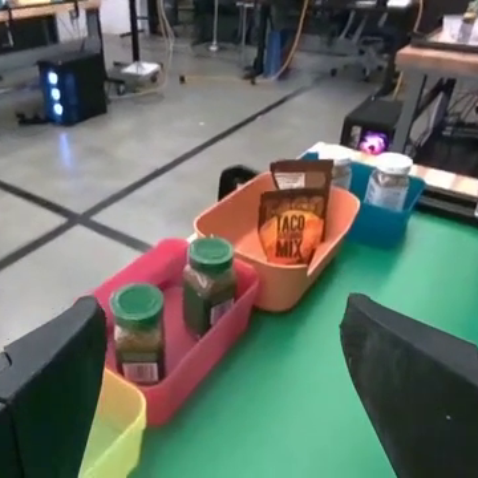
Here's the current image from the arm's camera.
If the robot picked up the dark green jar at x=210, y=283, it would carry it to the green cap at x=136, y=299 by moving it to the left in the frame.
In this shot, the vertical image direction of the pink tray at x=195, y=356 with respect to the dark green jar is down.
